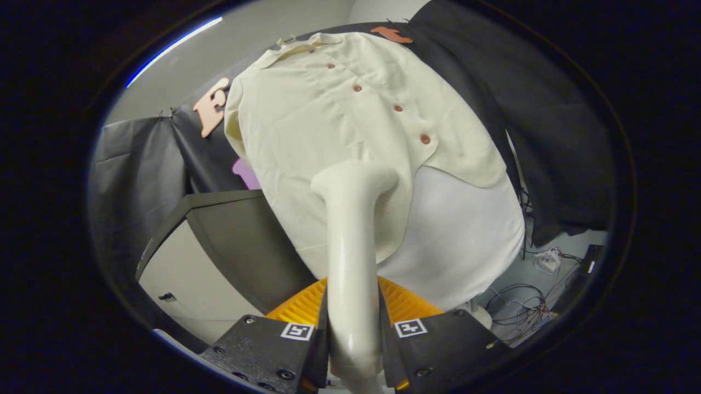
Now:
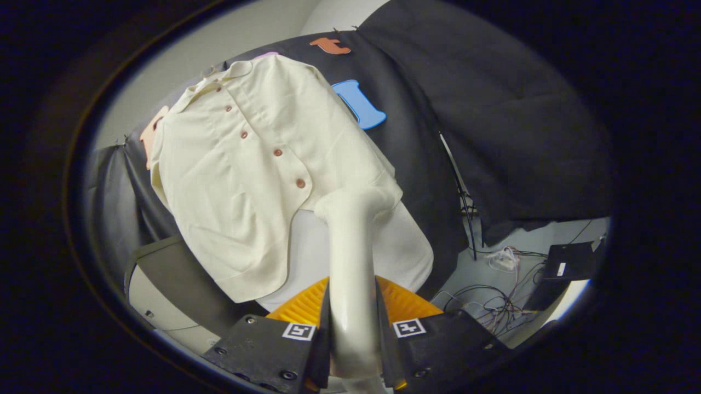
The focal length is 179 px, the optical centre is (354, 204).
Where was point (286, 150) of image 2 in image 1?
[405, 108]
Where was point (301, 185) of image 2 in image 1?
[426, 141]
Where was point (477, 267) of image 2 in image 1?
[524, 267]
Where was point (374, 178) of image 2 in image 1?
[487, 147]
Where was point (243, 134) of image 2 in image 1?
[356, 88]
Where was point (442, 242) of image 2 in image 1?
hidden
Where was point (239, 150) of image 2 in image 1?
[354, 101]
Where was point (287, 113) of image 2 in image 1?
[398, 78]
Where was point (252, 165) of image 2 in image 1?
[372, 116]
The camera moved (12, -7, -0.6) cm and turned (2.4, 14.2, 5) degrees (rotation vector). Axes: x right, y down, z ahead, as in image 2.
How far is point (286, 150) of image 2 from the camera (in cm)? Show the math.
Match in image 1: (405, 108)
Lens distortion: too large to triangulate
Depth ≈ 27.6 cm
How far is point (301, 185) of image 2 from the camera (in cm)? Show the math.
Match in image 1: (426, 141)
Lens distortion: too large to triangulate
Depth ≈ 27.6 cm
